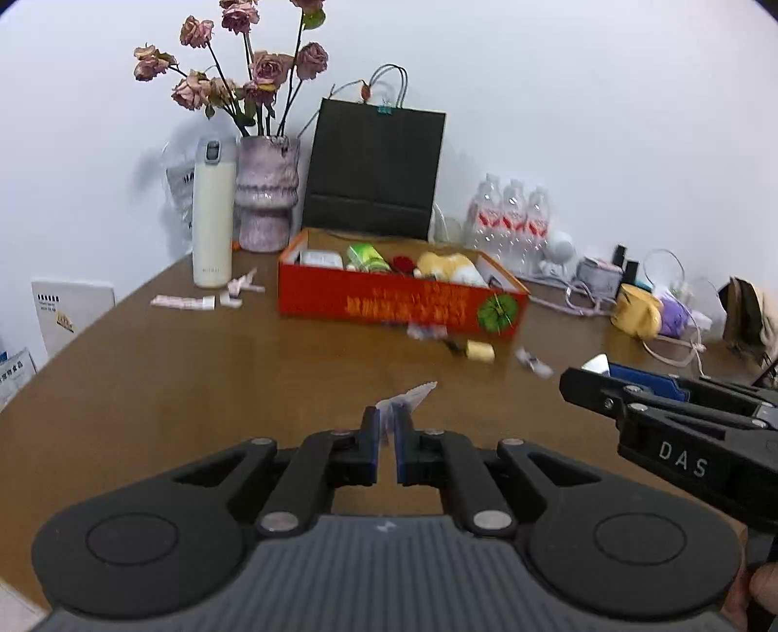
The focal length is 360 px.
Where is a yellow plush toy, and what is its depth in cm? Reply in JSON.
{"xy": [455, 268], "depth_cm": 61.0}
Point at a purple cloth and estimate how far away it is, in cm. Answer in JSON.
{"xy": [674, 314], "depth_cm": 60.5}
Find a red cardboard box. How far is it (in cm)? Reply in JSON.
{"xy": [320, 292], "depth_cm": 43.7}
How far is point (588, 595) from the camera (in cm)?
3.6
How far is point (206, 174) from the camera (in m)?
0.432
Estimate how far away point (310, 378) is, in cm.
34.3
